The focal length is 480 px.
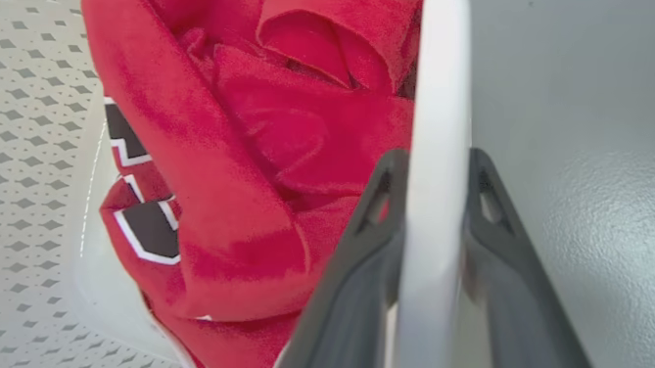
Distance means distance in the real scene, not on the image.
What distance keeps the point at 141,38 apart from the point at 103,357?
172mm

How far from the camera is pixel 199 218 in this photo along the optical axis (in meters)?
0.18

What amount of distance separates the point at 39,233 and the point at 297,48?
21.7 centimetres

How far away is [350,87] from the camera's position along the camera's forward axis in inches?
7.31

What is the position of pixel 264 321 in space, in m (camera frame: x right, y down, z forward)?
(-0.022, 0.051, 0.194)

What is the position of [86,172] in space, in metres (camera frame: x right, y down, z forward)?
(-0.142, -0.008, 0.317)

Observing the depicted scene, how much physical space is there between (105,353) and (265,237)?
0.505 feet

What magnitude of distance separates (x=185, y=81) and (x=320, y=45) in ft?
0.17

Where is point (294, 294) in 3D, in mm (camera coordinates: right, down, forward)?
(-10, 37, 175)

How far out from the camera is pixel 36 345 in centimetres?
28.0

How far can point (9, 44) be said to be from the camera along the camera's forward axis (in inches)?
11.12

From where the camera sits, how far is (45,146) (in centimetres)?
31.3

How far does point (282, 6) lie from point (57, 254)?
226 mm

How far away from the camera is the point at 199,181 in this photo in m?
0.18

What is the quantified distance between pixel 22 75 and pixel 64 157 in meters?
0.05

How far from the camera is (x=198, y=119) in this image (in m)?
0.18

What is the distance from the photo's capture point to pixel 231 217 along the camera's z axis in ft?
0.59

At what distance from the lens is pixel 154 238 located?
0.21 meters
